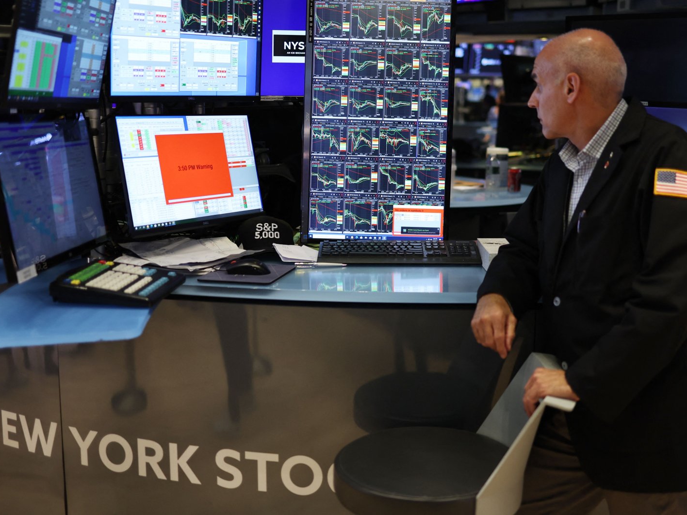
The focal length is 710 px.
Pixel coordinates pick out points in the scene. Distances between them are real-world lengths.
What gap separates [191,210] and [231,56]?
589 millimetres

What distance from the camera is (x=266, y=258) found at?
2.34m

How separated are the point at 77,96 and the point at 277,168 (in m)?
0.81

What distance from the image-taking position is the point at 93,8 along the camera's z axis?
1.99 m

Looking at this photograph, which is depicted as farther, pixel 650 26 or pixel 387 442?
pixel 650 26

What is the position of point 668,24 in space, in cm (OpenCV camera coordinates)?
(125, -90, 273)

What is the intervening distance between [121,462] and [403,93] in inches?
59.1

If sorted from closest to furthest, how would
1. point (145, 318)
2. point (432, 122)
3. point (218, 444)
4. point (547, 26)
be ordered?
point (145, 318)
point (218, 444)
point (432, 122)
point (547, 26)

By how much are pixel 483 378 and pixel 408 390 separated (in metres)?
0.22

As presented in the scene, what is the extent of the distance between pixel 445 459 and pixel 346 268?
74 cm

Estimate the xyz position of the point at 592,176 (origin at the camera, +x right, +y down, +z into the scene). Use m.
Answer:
(0.59, -0.19, 1.69)

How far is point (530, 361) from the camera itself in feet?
6.08

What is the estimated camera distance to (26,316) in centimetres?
172

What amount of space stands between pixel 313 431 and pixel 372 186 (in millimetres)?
891

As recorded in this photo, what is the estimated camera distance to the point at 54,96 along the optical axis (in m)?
1.94

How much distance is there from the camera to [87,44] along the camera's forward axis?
2029 mm

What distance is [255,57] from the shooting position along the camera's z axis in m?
2.56

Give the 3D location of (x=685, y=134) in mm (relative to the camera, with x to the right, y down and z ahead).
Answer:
(785, -284, 1632)

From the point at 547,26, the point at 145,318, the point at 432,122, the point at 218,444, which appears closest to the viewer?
the point at 145,318

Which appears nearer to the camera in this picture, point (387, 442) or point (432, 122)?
point (387, 442)

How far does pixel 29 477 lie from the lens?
7.19 feet

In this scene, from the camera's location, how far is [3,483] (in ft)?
7.34

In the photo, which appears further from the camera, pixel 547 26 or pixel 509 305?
pixel 547 26
